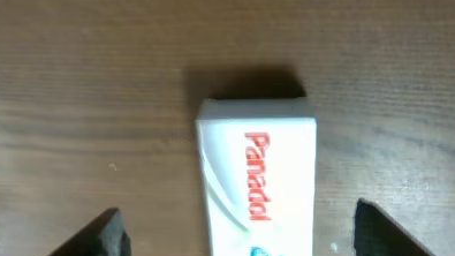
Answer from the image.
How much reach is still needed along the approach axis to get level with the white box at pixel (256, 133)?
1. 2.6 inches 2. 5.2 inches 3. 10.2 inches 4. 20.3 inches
1.
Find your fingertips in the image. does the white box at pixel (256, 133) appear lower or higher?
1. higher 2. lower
1.
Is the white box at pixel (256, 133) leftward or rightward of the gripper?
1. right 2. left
1.
